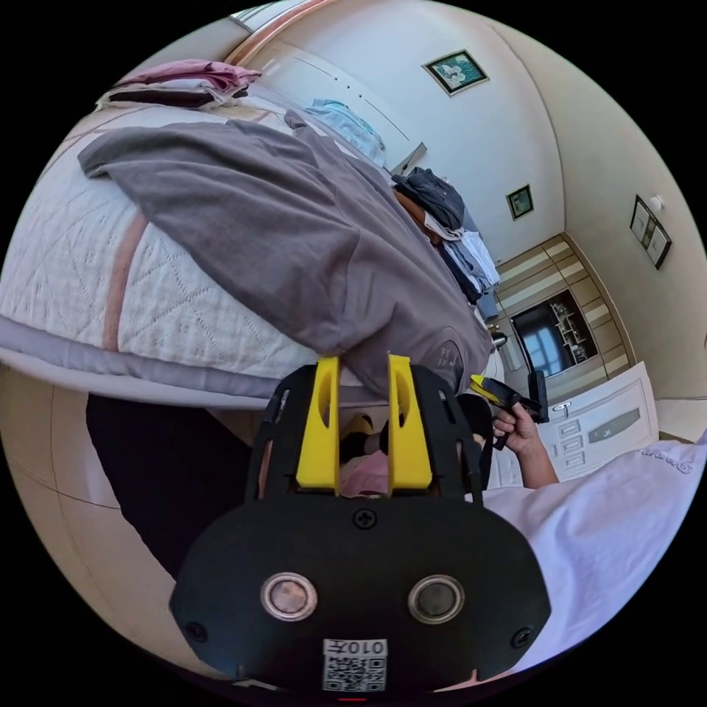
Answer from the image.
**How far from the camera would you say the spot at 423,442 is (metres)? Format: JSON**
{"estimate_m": 0.073}

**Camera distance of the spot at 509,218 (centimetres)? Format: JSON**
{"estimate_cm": 226.8}

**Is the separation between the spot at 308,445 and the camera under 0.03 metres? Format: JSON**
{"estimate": false}

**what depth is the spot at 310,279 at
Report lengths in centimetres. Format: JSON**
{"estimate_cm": 14.6}

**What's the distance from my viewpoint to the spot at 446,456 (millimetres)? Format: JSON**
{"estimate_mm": 67}

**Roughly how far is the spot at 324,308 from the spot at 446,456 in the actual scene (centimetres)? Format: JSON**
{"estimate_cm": 13.2}

